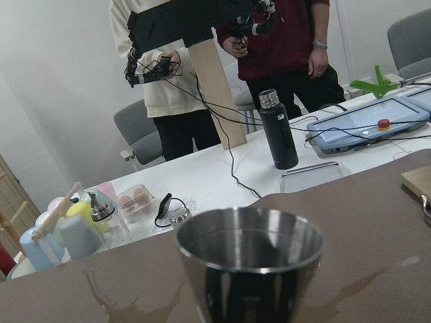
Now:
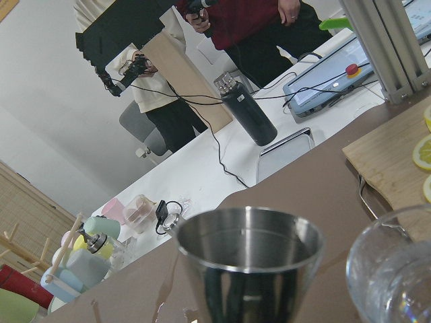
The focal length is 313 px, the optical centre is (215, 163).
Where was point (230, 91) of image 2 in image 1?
[272, 108]
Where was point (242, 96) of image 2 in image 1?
[282, 115]
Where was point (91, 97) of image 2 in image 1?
[91, 87]
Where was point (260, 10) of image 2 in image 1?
[293, 56]
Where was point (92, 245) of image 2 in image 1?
[97, 213]
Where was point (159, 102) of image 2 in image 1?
[172, 110]
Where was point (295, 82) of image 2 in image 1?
[319, 123]
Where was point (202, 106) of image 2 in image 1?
[224, 120]
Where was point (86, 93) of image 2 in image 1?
[88, 81]
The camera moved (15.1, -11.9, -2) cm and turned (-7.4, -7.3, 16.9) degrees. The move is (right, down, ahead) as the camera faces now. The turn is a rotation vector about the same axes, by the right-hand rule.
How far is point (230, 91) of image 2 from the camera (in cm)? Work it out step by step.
In image 1: (272, 108)
Lens distortion: small
Without the rotation = (272, 108) rotated by (7.4, 7.3, -16.9) degrees = (291, 42)
Disparity in x = 291 - 230 = 61 px
Pixels from centre = 291 - 215 = 76 px
Depth = (focal length * move right - pixels from centre * move ahead) / disparity = (313 * 15.1 - 76 * (-2)) / 61 = (4726.3 - (-152)) / 61 = 4878.3 / 61 = 80.0 cm
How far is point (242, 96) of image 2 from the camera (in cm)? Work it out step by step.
In image 1: (282, 115)
Lens distortion: small
Without the rotation = (282, 115) rotated by (7.4, 7.3, -16.9) degrees = (303, 46)
Disparity in x = 303 - 242 = 61 px
Pixels from centre = 303 - 215 = 88 px
Depth = (focal length * move right - pixels from centre * move ahead) / disparity = (313 * 15.1 - 88 * (-2)) / 61 = (4726.3 - (-176)) / 61 = 4902.3 / 61 = 80.4 cm
